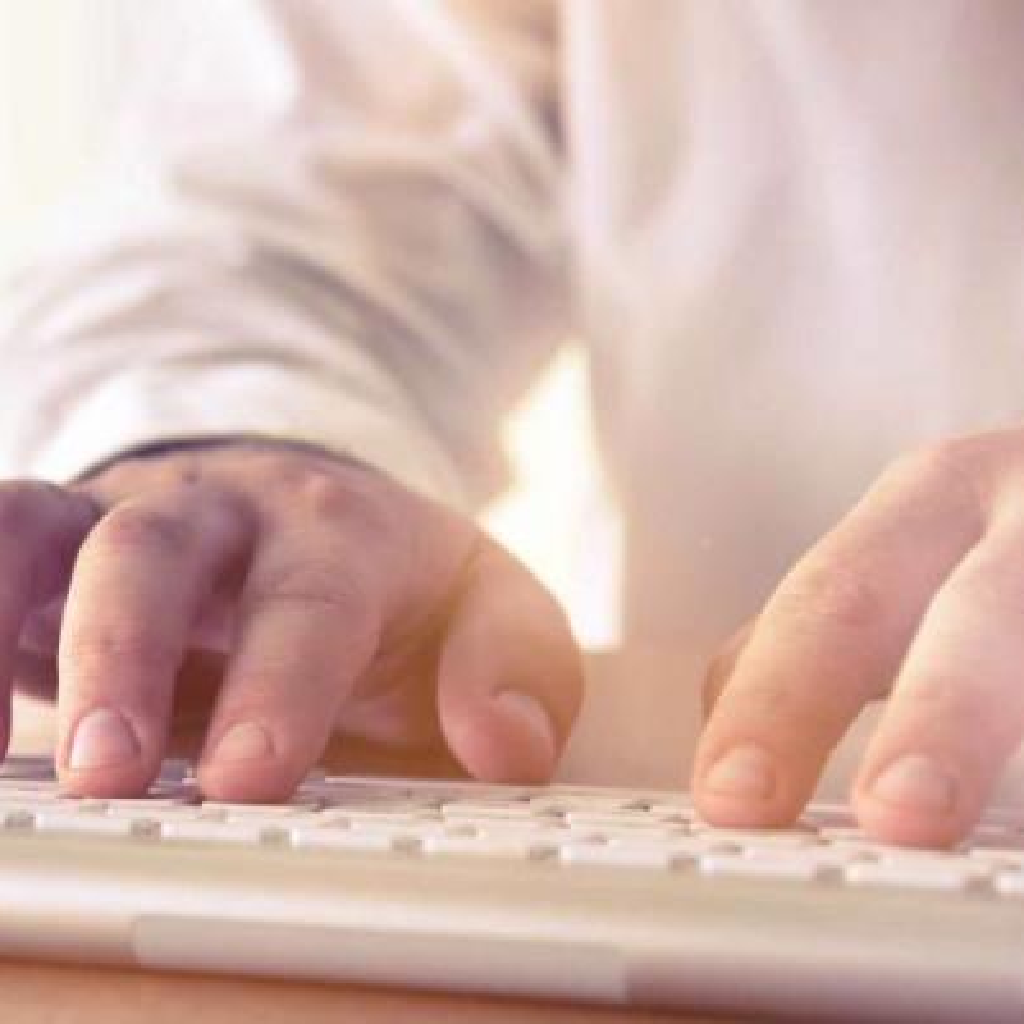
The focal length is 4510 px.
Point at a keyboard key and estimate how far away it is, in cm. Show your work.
Location: (917, 874)
Endpoints: (848, 874), (984, 876)
Apparent span = √((984 - 848)² + (876 - 874)²) = 136 px
Real span ≈ 1.6 cm
Distance = focal length · real span / apparent span = 4510 · 1.6 / 136 = 53.1 cm
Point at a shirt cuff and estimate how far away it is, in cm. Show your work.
Location: (241, 418)
Endpoints: (16, 454), (436, 444)
Apparent span = √((436 - 16)² + (454 - 444)²) = 420 px
Real span ≈ 8.2 cm
Distance = focal length · real span / apparent span = 4510 · 8.2 / 420 = 88.1 cm
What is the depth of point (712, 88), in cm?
105.3
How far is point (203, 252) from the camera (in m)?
0.957
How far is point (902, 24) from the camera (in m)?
1.023
